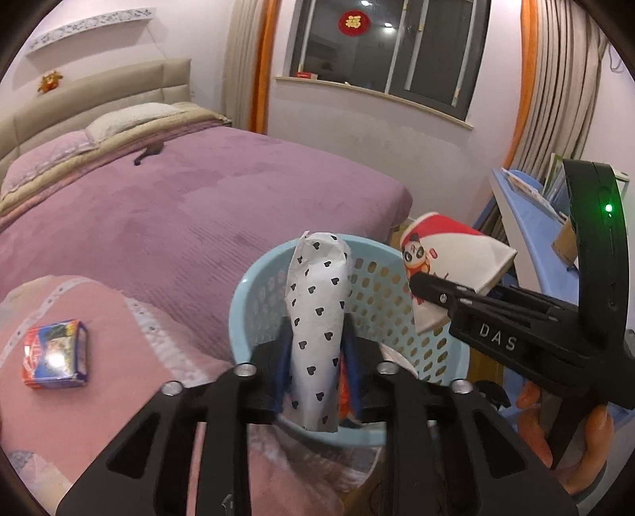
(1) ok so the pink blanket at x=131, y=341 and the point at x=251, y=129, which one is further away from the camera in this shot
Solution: The point at x=251, y=129
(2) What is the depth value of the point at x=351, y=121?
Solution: 1596 millimetres
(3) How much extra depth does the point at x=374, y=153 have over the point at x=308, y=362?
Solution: 1539 millimetres
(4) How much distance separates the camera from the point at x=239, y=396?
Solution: 68 millimetres
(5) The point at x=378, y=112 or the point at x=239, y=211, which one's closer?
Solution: The point at x=239, y=211
